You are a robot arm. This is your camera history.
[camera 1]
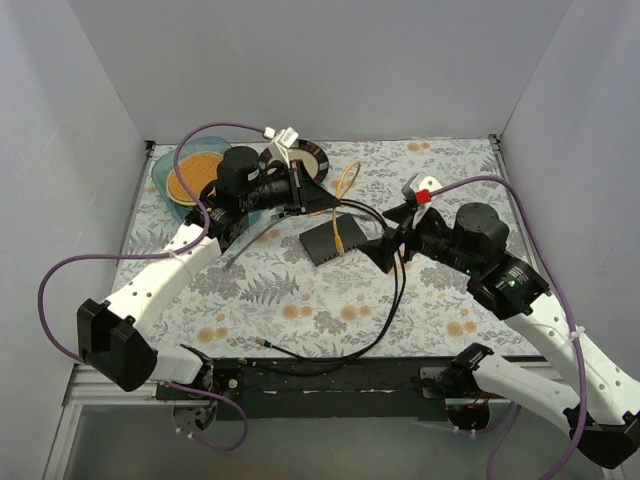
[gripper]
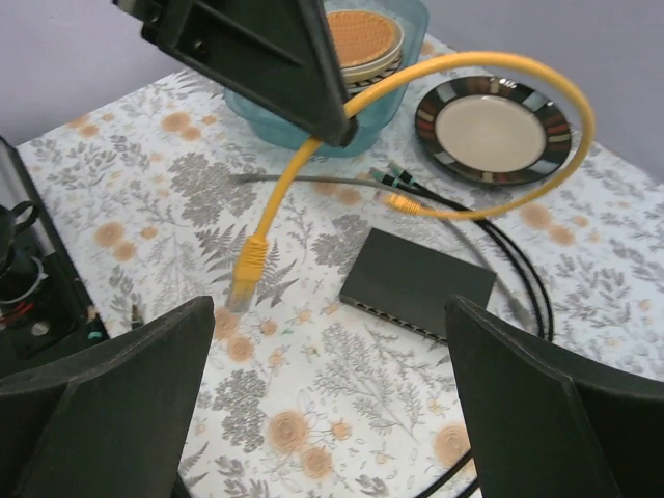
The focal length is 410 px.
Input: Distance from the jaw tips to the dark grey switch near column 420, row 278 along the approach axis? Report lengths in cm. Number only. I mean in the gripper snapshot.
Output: 20.2
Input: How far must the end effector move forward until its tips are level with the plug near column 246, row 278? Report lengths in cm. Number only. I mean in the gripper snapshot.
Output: 4.1
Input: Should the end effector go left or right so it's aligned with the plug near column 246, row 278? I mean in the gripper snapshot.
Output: left
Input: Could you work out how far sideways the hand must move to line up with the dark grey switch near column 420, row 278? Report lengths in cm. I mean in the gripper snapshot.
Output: 10.3 right
